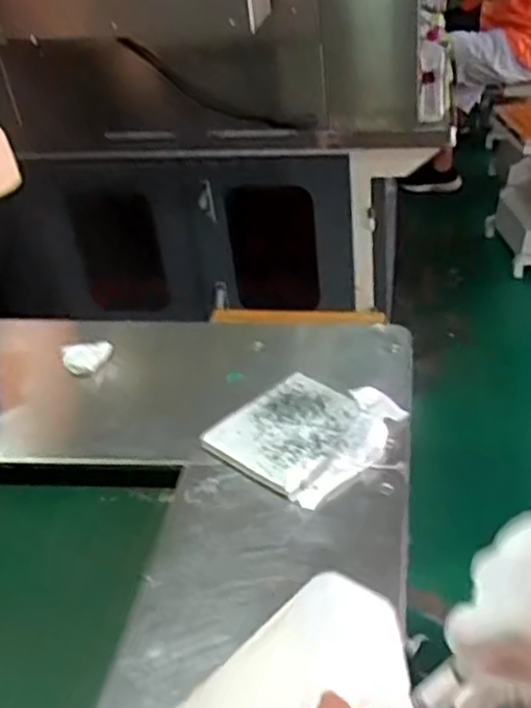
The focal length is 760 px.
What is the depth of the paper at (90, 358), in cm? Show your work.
Opposite edges: (61, 358), (113, 353)
Real size: about 6.6 cm
Apparent size = sqrt((113 - 61)^2 + (358 - 353)^2) = 52 px
Depth = focal length * real size / apparent size = 760 * 6.6 / 52 = 96.5 cm
